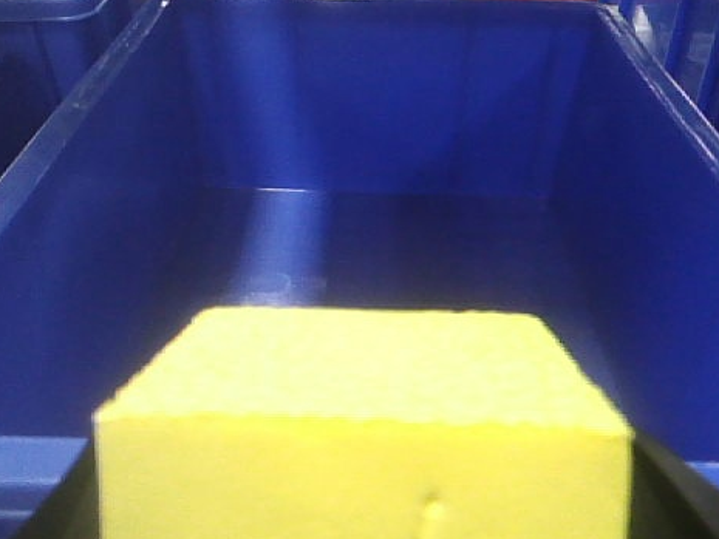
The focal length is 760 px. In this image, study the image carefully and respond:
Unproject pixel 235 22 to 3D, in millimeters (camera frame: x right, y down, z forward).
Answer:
(-96, -193, 599)

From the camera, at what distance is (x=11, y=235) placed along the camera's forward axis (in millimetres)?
328

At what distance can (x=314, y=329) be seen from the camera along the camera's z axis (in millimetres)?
97

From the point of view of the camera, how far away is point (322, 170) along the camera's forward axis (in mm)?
664

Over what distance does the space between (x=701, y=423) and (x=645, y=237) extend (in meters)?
0.126

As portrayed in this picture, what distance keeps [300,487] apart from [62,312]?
1.090 feet

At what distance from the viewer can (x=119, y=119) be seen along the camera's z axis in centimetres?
46.7

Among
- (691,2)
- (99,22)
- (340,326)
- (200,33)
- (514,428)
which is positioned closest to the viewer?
(514,428)

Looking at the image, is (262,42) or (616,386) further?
(262,42)

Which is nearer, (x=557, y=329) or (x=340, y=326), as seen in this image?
(x=340, y=326)

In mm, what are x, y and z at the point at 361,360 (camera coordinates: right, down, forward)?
(0, 11, 88)

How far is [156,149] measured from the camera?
0.538m

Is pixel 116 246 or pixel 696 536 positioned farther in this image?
pixel 116 246

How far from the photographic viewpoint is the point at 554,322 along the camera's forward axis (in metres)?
0.539

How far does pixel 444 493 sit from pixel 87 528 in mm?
38

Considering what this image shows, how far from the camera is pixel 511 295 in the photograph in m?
0.563

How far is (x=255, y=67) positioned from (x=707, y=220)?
0.373 metres

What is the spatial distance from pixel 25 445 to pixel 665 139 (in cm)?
36.9

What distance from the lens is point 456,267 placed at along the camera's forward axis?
59.0 centimetres

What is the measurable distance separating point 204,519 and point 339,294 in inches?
19.05

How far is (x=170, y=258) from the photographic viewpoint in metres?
0.571

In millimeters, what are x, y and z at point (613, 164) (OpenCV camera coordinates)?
(172, -71, 520)

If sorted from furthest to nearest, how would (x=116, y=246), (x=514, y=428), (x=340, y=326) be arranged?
1. (x=116, y=246)
2. (x=340, y=326)
3. (x=514, y=428)
